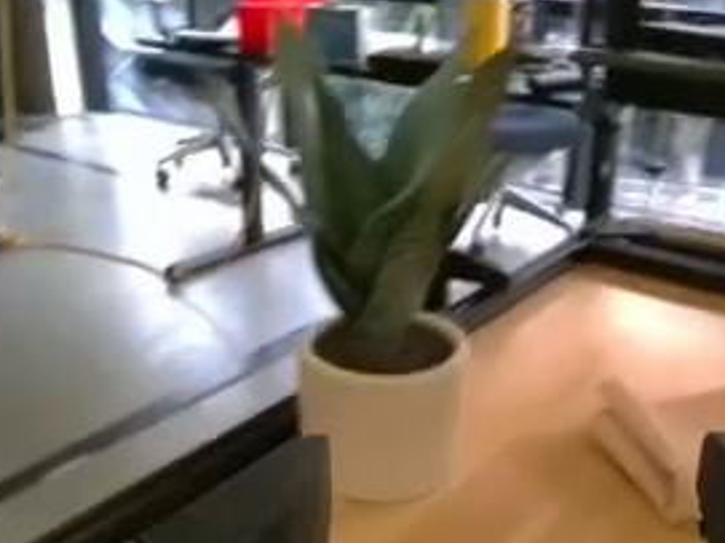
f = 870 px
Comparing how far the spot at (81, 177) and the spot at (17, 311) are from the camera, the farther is the spot at (81, 177).
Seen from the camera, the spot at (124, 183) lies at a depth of three hundred ninety-six centimetres.
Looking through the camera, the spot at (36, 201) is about three hundred sixty-nine centimetres away.
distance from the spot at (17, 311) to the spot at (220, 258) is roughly sixty-eight centimetres
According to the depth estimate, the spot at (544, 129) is two hundred eighty-three centimetres from the camera.
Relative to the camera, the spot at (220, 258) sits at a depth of three hundred seven centimetres.
